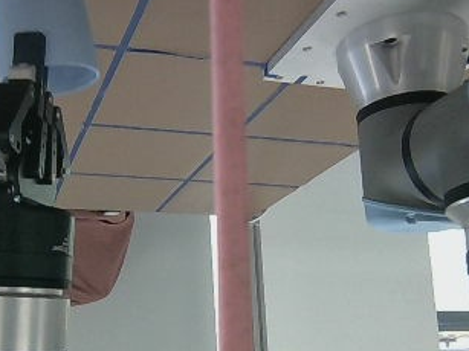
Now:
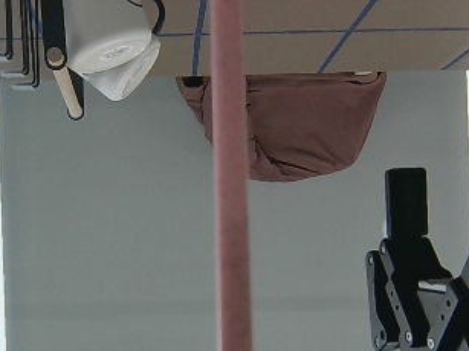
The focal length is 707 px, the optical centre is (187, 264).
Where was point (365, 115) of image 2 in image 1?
[118, 251]
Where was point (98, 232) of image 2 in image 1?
out of view
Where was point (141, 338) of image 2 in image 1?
out of view
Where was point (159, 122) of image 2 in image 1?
out of view
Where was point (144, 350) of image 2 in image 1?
out of view
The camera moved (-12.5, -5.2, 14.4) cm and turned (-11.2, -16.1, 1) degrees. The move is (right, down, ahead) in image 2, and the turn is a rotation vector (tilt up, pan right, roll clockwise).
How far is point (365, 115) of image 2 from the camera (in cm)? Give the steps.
In image 1: (118, 251)
Lens distortion: small
Corrected for the turn = (118, 251) rotated by (11.2, 16.1, -1) degrees = (318, 108)
Shift in x = 318 − 365 = -47 px
Pixels from centre = 318 − 187 = 131 px
Depth = (focal length × move right − pixels from centre × move ahead) ÷ shift = (707 × (-12.5) − 131 × 14.4) ÷ (-47) = (-8837.5 − 1886.4) ÷ (-47) = -10723.9 ÷ (-47) = 228.2 cm
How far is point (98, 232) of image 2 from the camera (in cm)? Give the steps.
In image 1: out of view, so can't triangulate
Depth ≈ 256.5 cm
